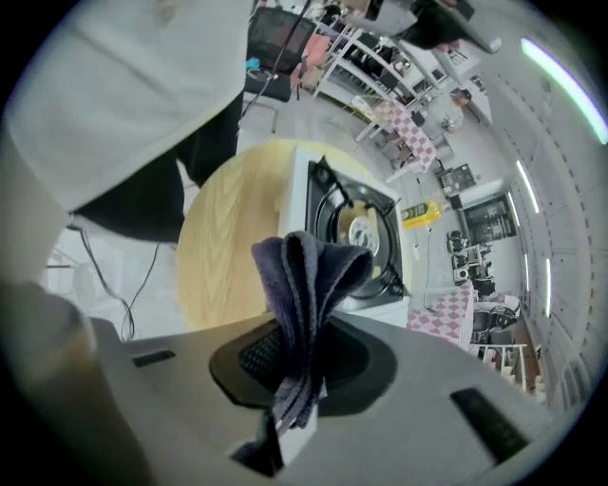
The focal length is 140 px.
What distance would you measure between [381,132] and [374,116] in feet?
4.783

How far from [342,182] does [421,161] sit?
1862 millimetres

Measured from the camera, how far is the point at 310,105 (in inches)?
59.49

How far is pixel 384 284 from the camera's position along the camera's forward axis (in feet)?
0.719

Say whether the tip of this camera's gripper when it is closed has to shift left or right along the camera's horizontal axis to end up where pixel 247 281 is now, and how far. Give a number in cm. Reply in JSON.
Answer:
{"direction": "left", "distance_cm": 8.2}

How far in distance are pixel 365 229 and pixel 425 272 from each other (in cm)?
252.7

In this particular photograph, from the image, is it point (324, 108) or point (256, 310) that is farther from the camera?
point (324, 108)

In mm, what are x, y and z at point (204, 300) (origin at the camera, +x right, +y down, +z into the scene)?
(-149, 92, 178)

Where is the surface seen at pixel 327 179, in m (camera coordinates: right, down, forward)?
(0.032, -0.086, 0.199)

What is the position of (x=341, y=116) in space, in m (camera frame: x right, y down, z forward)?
(0.553, -1.873, 1.757)

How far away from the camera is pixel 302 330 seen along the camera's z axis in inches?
2.73

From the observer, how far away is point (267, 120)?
1167mm

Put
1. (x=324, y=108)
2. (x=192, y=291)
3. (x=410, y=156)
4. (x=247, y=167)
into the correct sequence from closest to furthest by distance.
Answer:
1. (x=192, y=291)
2. (x=247, y=167)
3. (x=324, y=108)
4. (x=410, y=156)

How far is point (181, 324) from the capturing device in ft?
2.055

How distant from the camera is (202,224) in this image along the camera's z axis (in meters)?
0.195

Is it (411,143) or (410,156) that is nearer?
(411,143)

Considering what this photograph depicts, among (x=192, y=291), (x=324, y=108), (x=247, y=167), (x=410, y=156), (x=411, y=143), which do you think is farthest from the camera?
(x=410, y=156)

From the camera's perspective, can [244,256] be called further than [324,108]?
No

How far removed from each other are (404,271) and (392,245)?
0.214 feet

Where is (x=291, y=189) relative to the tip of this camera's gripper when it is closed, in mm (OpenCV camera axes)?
(-11, -118, 74)

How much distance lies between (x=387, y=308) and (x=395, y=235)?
0.137m

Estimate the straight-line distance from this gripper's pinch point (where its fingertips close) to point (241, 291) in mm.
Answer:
133

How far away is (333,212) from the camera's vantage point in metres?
0.200

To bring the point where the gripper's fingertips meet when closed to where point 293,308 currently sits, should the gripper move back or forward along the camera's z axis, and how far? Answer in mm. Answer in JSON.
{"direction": "back", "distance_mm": 36}

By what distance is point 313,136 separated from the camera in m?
1.374

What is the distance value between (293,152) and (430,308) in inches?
56.25

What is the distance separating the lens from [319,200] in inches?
7.56
